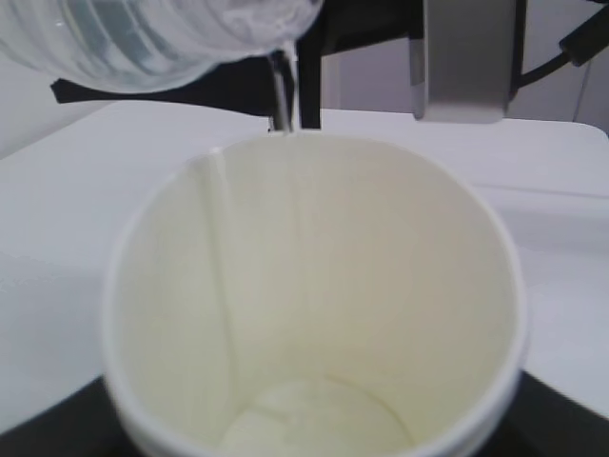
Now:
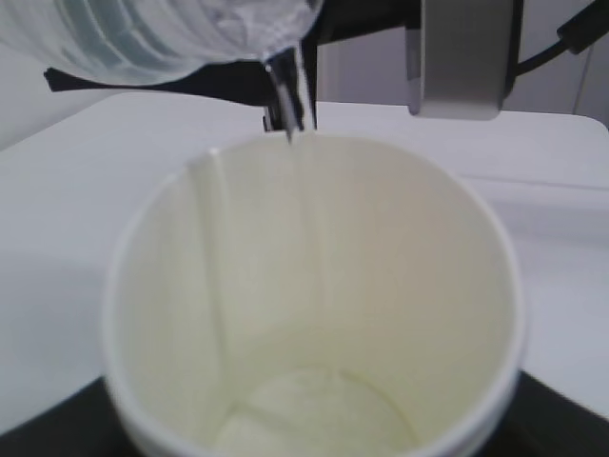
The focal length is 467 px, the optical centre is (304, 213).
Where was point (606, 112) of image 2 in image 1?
[608, 122]
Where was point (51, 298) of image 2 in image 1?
[53, 302]
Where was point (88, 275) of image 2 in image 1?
[91, 280]
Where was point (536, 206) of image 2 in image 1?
[537, 212]
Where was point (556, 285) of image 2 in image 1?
[557, 290]
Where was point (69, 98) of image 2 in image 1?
[74, 107]
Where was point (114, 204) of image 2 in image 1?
[117, 209]
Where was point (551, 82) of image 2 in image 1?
[552, 92]
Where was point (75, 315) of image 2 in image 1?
[77, 319]
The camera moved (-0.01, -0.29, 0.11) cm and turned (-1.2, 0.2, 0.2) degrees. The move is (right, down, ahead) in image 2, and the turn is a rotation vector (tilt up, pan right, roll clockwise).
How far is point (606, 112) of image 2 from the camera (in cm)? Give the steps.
In image 1: (608, 122)
Lens distortion: small
Without the rotation = (608, 122) rotated by (1.2, -0.2, -0.2) degrees = (607, 111)
Shift in x = 607 - 606 = 1 px, too small to triangulate
Estimated depth ≈ 148.7 cm
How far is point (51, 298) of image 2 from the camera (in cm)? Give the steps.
In image 1: (53, 302)
Lens distortion: small
Without the rotation = (53, 302) rotated by (1.2, -0.2, -0.2) degrees = (52, 293)
Shift in y = 293 - 298 = -5 px, too small to triangulate
Estimated depth ≈ 27.9 cm
